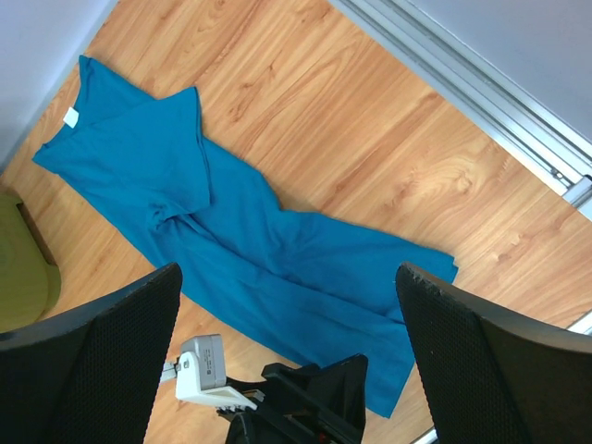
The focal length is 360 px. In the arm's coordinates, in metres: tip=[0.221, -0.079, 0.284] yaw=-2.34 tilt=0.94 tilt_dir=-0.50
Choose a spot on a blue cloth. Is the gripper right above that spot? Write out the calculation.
Blue cloth: pixel (301, 281)
Where the gripper would land: (373, 245)
Error right in the picture ~ -0.083 m
Error up in the picture ~ -0.043 m
Picture right, in the arm's axes = (cos(yaw), sin(yaw)) = (cos(-2.34), sin(-2.34)) = (-0.696, -0.718)
Picture up, in the arm's axes = (-sin(yaw), cos(yaw)) = (0.718, -0.696)
Move = error right * picture right + error up * picture up = -0.083 * (-0.696, -0.718) + (-0.043) * (0.718, -0.696) = (0.027, 0.090) m
Goal = tip + move = (0.221, -0.079) + (0.027, 0.090) = (0.248, 0.011) m
Distance to move = sqrt(0.027**2 + 0.090**2) = 0.094 m
Lined up (within 0.02 m)? 0.094 >= 0.02, so no
